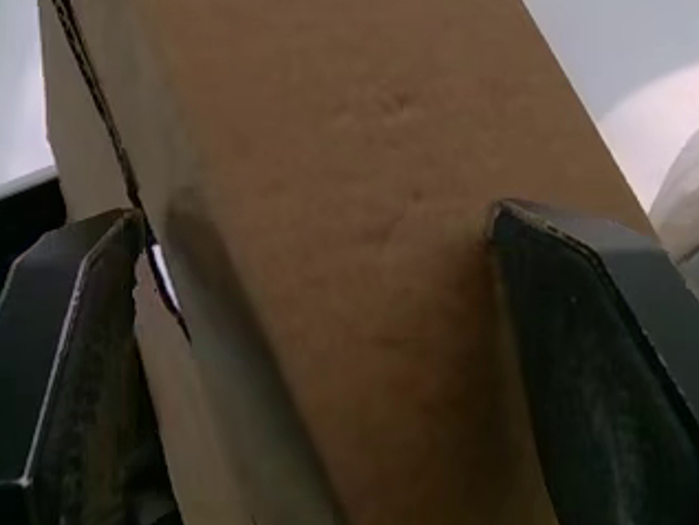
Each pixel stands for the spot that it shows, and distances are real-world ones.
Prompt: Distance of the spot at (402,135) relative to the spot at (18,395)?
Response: Roughly 2 inches in a straight line.

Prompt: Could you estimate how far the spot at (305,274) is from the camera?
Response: About 4 inches.

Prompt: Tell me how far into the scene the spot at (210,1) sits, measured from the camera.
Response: Somewhere near 4 inches.

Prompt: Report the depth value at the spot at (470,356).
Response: I'd estimate 4 inches.

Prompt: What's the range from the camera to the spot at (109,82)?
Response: Looks like 4 inches.

